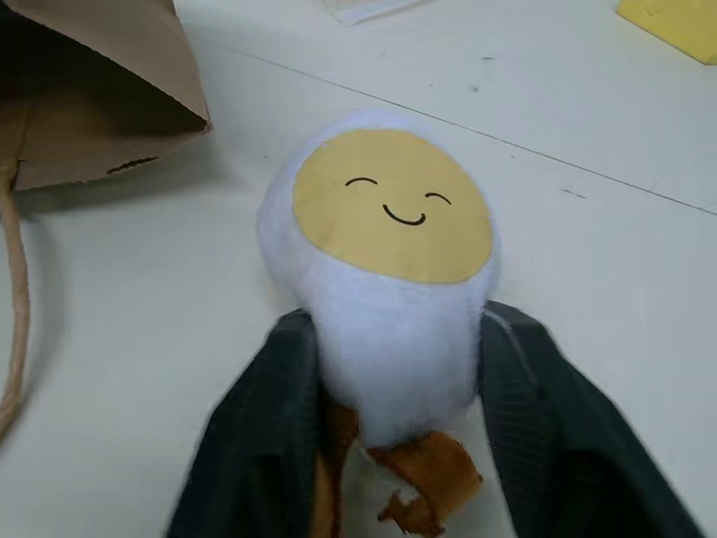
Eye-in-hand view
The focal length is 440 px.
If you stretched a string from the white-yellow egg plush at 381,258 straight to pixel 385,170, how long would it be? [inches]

1.0

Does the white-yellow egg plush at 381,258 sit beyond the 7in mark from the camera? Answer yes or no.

No

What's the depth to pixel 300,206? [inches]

3.8

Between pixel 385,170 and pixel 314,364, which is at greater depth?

pixel 385,170

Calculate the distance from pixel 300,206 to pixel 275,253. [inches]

0.5

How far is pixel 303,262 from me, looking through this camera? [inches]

3.6

